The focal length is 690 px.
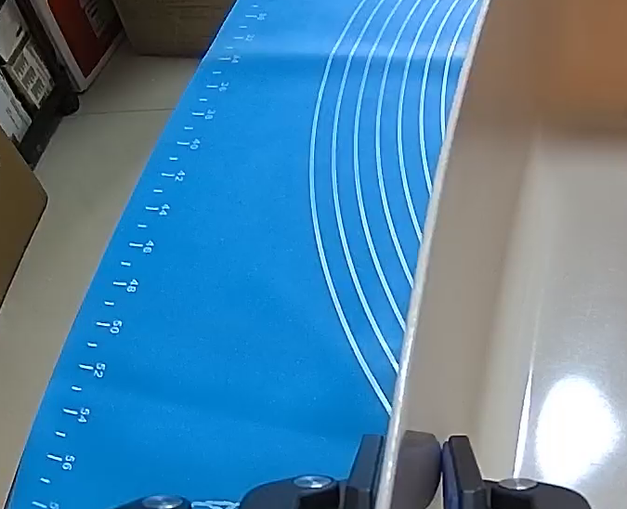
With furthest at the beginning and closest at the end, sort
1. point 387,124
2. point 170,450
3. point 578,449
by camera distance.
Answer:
point 387,124
point 170,450
point 578,449

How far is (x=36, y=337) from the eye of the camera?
0.877 m

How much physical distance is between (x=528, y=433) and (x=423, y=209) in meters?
0.107

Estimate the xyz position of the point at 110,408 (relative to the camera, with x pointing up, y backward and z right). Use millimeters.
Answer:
(-60, -264, -82)

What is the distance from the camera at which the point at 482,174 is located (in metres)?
0.176

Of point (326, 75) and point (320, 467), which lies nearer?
point (320, 467)

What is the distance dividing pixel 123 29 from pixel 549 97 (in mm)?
1080

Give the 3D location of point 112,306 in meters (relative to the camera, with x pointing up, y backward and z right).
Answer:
(-0.022, -0.292, -0.087)

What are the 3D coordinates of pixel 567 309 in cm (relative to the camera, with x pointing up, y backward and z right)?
(-2.0, -24.5, 9.4)

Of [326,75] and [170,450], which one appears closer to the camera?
[170,450]

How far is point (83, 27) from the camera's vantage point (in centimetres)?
110.2

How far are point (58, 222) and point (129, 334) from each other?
777 mm

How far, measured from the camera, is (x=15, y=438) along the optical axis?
795mm

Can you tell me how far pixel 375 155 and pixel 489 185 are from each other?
0.125 m

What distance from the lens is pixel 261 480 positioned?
9.28 inches

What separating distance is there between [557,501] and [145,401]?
0.203 metres

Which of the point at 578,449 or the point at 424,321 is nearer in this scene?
the point at 424,321

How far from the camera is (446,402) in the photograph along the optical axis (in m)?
0.152

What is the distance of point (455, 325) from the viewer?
0.157 metres

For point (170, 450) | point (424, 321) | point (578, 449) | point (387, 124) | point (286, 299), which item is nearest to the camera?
point (424, 321)

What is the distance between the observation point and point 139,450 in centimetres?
25.2

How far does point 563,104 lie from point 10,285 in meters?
0.860

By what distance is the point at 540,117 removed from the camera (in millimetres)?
278
